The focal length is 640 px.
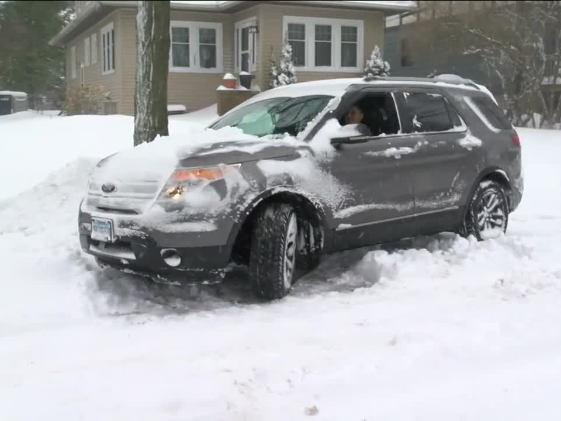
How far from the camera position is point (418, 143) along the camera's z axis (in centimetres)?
582

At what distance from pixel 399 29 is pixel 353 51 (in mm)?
2806

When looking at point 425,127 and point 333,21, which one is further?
point 333,21

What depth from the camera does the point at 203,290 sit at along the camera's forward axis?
16.8 ft

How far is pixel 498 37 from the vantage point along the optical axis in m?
6.34

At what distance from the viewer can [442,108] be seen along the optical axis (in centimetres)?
627

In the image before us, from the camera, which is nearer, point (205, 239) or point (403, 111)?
point (205, 239)

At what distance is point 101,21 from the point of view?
4.60m

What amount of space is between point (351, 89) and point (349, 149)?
59 cm

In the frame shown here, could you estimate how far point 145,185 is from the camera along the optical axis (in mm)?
4513

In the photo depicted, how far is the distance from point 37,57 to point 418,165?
13.5ft

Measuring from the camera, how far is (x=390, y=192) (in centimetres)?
553

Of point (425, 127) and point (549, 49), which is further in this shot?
point (549, 49)

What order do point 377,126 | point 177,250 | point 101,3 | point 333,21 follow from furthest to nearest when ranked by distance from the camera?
point 333,21
point 377,126
point 177,250
point 101,3

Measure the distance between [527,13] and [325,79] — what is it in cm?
199

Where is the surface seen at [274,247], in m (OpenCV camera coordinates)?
(-0.04, 0.27, 4.63)

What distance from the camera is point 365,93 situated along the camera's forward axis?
560 cm

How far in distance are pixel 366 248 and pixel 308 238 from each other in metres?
1.47

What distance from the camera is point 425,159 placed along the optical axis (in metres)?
5.83

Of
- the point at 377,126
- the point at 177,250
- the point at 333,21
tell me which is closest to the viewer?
the point at 177,250

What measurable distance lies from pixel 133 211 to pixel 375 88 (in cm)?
248

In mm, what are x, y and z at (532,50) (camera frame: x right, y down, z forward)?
(4200, -2662, 10707)

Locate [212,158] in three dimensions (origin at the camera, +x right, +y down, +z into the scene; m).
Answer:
(-0.49, -0.37, 4.56)
